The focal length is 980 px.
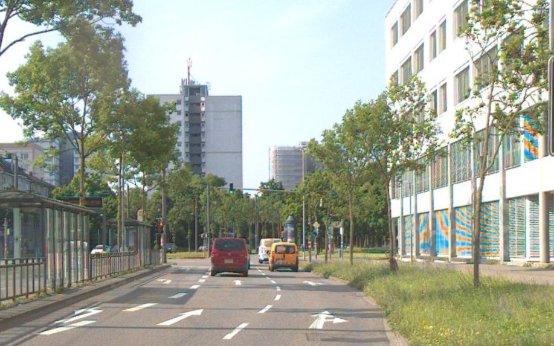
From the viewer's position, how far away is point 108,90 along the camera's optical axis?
35335 mm

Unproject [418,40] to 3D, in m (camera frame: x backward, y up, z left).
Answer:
(-65.87, 8.40, -9.45)

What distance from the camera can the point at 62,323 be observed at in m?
18.5

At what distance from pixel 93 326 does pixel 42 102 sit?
760 inches

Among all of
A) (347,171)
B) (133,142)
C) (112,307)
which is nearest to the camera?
(112,307)

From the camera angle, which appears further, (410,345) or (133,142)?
(133,142)

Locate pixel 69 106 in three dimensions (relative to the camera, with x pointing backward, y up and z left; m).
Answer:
(-35.34, 2.26, 7.50)

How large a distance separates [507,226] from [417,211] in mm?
21484

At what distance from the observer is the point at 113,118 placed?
34.7m

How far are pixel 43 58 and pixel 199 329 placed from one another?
20.4 m

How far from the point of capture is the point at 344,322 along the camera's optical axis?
19.6m

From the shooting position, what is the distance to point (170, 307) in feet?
78.2

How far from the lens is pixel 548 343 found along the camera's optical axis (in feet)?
40.2

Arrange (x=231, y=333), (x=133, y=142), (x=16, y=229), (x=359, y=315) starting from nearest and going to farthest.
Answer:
(x=231, y=333), (x=359, y=315), (x=16, y=229), (x=133, y=142)

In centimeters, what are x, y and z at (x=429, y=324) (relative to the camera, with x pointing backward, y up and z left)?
(-1440, -214, -226)

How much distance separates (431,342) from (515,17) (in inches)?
174

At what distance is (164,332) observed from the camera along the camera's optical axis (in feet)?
55.9

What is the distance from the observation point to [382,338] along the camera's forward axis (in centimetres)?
1658

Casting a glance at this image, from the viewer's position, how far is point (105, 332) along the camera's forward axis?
16.8m

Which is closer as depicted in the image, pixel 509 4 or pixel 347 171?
pixel 509 4

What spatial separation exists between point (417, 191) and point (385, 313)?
4559cm

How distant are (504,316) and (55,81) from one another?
78.4 feet

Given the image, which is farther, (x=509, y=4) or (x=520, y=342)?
(x=509, y=4)
